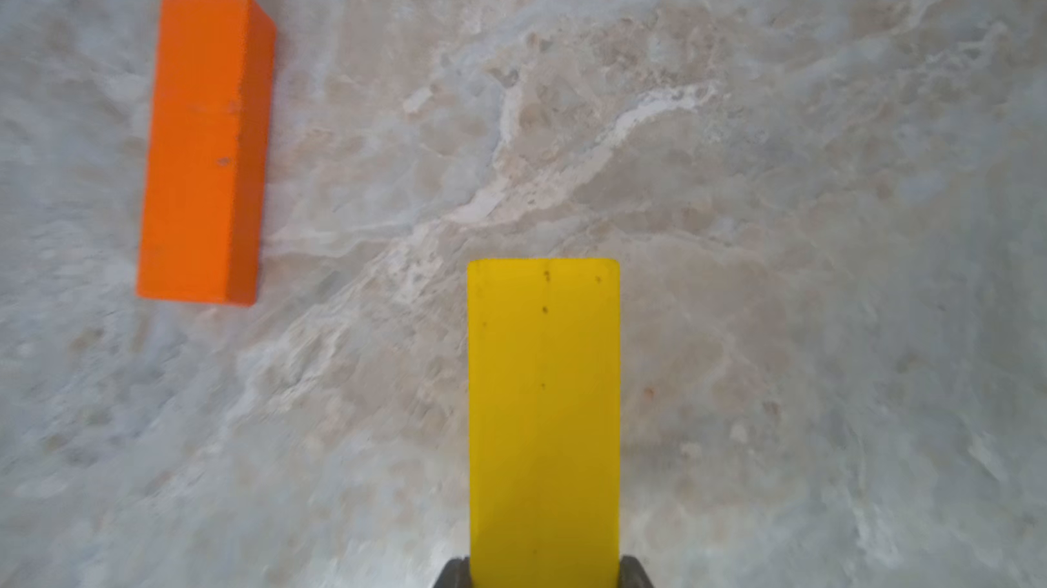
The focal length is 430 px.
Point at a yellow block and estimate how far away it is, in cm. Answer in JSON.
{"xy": [542, 307], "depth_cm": 8.3}
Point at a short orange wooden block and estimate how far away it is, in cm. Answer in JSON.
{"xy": [215, 36], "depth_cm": 13.6}
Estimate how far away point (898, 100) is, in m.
0.140
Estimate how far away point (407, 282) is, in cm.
14.5
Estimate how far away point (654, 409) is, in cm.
14.1
